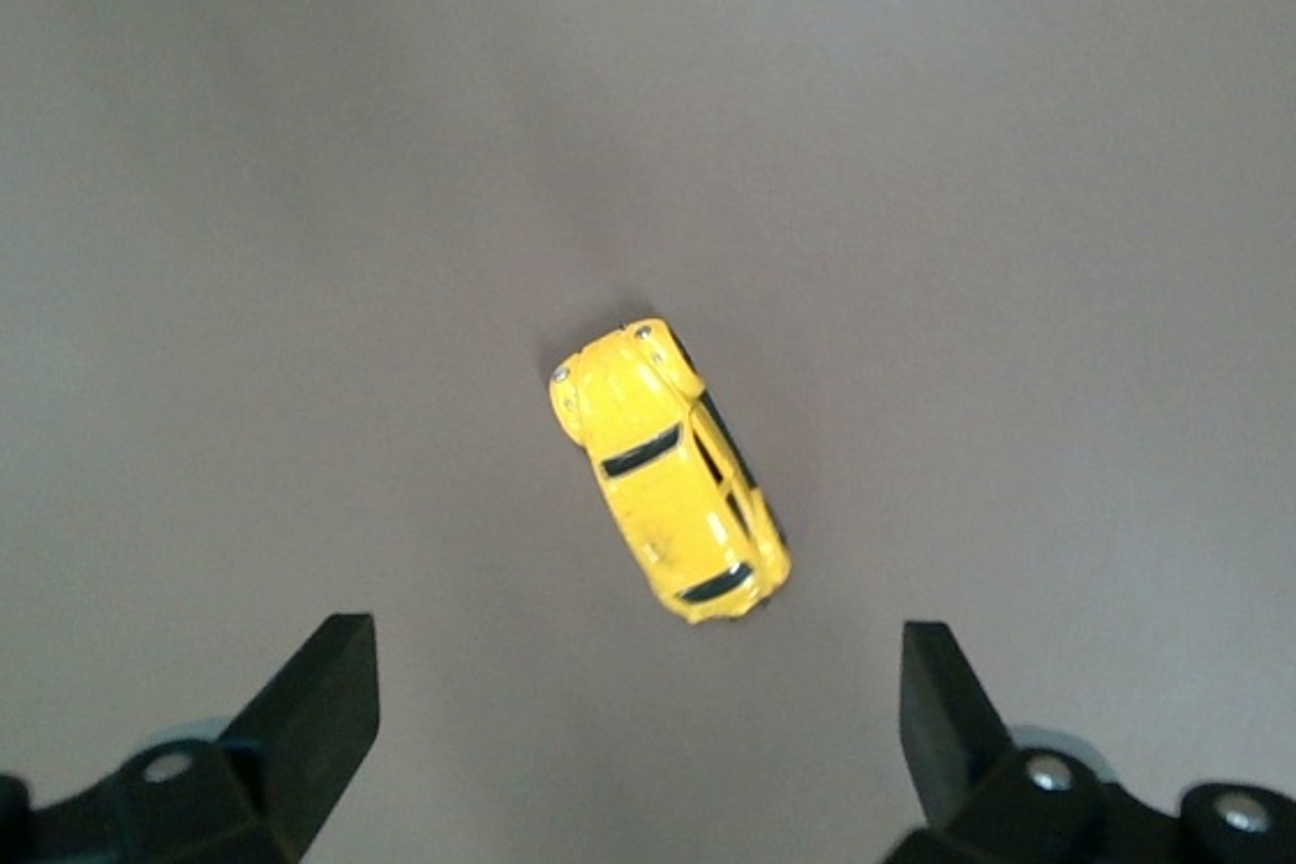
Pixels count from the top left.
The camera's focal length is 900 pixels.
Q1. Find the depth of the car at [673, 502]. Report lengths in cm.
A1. 27.4 centimetres.

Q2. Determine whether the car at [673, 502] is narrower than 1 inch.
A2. No.

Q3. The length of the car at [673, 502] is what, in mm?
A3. 102 millimetres.

